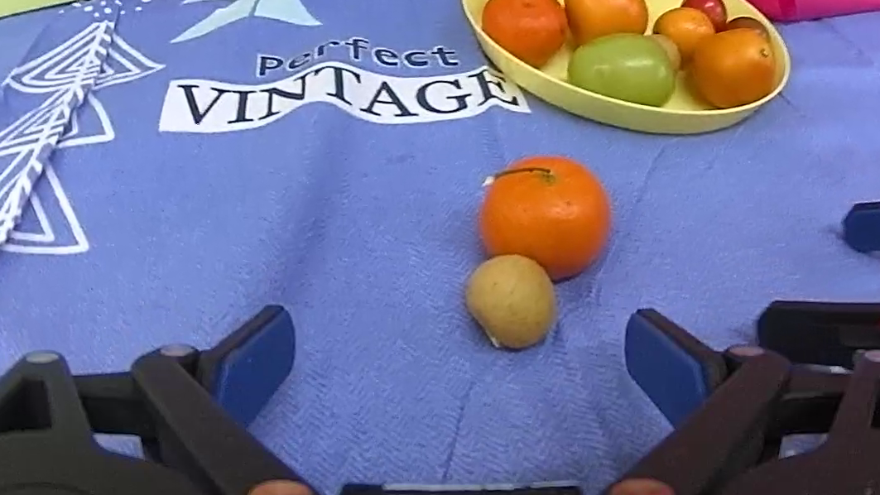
<question>If this photo were flipped vertically, which side would the yellow plate at (602,110) be on, left or right? Answer in JSON.</question>
<answer>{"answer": "right"}</answer>
<question>If a pan meant to centre the yellow plate at (602,110) went the right way but far too far, which edge of the view would the yellow plate at (602,110) drift toward, left or right? Answer in JSON.</question>
<answer>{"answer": "left"}</answer>
